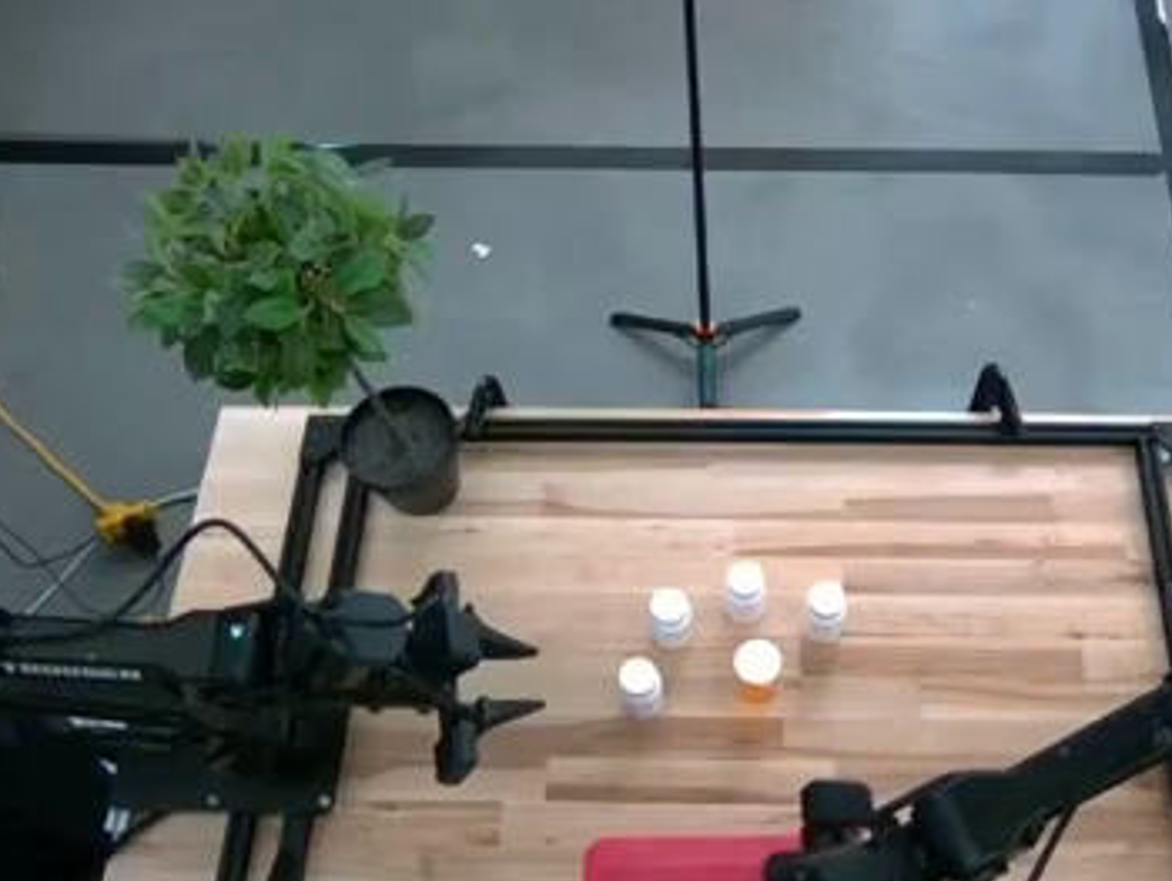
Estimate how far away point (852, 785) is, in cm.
90.1
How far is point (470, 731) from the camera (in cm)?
86.5
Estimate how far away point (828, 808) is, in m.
0.881
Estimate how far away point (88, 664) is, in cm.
77.0
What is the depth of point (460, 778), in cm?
87.6
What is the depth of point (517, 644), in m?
0.954
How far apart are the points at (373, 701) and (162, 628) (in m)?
0.163
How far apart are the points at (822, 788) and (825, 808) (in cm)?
1.7
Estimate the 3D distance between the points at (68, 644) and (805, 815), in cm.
57.4
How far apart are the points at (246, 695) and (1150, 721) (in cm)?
63.8
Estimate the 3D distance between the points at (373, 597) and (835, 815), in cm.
40.5
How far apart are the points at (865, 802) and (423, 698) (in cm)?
37.8
